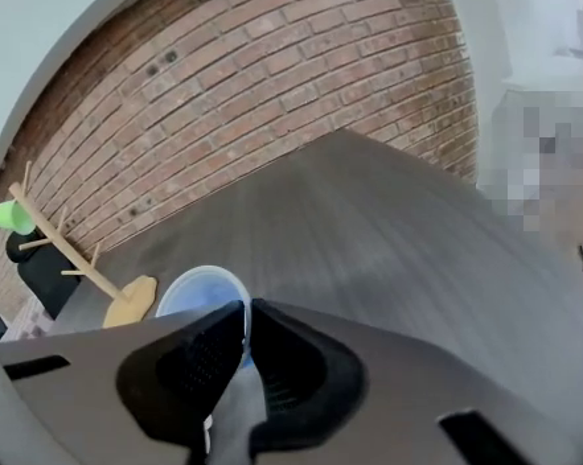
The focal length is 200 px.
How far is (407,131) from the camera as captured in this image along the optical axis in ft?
2.212

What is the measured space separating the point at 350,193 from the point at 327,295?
20.0cm

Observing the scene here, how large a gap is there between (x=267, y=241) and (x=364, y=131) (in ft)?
1.799

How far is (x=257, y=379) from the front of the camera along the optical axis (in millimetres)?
195

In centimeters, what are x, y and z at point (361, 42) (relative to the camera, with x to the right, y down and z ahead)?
(25.4, -57.7, 46.8)

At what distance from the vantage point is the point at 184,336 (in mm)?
67

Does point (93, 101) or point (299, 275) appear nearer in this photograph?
point (299, 275)

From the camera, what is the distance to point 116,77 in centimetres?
35.6

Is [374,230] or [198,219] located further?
[198,219]

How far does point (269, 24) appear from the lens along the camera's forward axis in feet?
1.284

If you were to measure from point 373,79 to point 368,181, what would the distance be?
1.491 feet

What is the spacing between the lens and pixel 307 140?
0.627 m

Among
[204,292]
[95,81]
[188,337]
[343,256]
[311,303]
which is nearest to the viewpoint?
[188,337]

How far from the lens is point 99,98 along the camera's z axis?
1.221ft

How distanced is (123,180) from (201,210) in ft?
1.146

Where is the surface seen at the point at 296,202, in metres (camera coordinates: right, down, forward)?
(0.012, -0.061, 0.414)

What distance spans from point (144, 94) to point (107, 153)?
10.43 inches

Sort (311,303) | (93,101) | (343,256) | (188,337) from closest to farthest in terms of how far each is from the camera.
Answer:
(188,337), (311,303), (343,256), (93,101)

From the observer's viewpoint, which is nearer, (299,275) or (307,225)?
(299,275)

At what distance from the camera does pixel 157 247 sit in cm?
51.9

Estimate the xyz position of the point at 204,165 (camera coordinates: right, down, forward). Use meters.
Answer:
(-0.289, -0.222, 0.601)

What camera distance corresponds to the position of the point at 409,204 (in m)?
0.294

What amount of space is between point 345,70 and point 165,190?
0.742 metres
